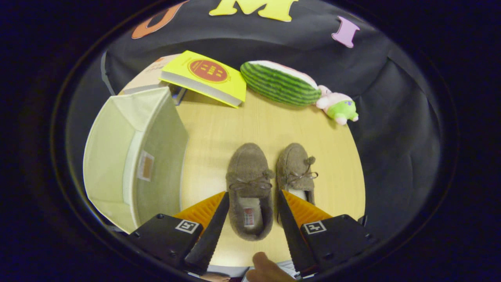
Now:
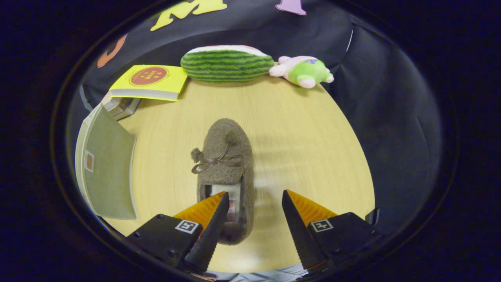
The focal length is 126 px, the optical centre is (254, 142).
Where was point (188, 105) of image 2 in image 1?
[248, 116]
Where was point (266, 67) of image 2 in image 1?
[316, 100]
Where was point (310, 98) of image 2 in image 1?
[337, 131]
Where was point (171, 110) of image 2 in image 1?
[231, 116]
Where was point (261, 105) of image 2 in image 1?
[308, 132]
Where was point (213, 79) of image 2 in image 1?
[274, 98]
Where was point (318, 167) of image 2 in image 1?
[335, 183]
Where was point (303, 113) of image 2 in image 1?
[331, 143]
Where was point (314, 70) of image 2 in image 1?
[348, 110]
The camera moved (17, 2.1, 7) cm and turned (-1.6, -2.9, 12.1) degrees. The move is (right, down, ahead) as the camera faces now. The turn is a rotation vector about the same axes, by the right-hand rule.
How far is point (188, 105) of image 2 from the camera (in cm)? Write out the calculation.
In image 1: (248, 116)
Lens distortion: too large to triangulate
Estimated depth: about 29.6 cm
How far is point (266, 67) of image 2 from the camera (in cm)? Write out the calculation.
In image 1: (316, 100)
Lens distortion: too large to triangulate
Estimated depth: about 31.6 cm
